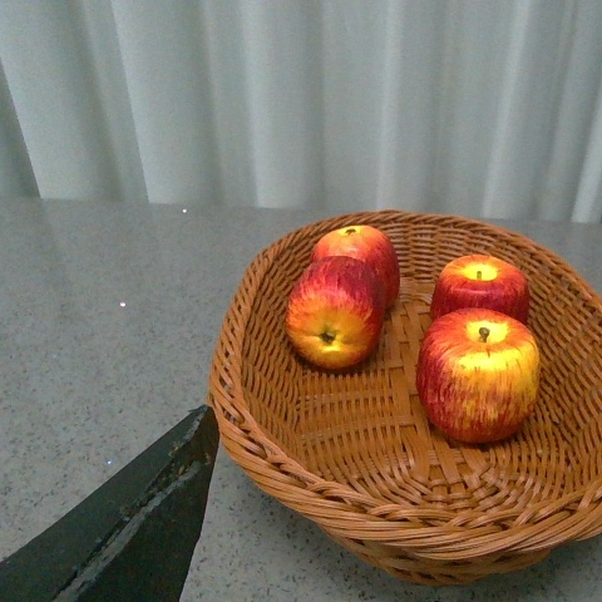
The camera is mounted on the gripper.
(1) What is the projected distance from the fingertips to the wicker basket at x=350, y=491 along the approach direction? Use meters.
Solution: 0.049 m.
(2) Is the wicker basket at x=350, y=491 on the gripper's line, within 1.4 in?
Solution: No.
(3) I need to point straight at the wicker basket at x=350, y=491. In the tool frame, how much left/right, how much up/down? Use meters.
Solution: 0.018 m to the left, 0.082 m down.
